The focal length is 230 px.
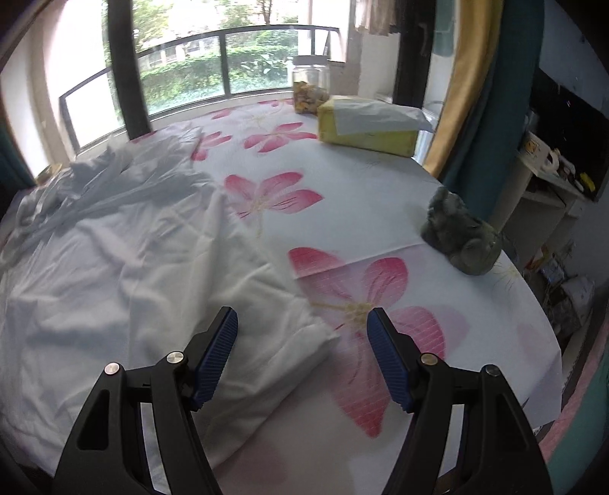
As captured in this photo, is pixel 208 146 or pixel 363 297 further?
pixel 208 146

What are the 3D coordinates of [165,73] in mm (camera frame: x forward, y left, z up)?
(1175, 1073, 1387)

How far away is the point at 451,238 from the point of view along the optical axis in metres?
0.133

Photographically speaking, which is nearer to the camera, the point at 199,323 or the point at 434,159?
the point at 199,323

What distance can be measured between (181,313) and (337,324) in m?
0.087

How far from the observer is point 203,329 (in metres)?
0.112

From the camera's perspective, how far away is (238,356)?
103 millimetres

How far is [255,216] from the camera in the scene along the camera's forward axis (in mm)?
174

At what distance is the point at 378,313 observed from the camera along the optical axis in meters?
0.102

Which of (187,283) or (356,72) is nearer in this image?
(187,283)

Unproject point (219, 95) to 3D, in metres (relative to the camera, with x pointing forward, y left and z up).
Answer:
(1.501, 0.676, 1.268)

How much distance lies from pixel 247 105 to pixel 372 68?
1796 mm

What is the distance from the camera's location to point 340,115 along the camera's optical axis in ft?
0.723

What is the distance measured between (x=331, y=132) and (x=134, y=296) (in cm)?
25.1

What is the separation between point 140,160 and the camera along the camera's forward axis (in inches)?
10.17

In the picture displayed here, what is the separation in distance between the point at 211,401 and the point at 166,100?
2096mm

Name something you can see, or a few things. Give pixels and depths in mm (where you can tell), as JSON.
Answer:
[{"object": "glass jar", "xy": [310, 88]}, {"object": "sheet", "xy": [381, 183], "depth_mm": 200}, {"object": "yellow tissue box", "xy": [369, 126], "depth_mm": 216}]

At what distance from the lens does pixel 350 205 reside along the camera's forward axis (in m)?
0.178
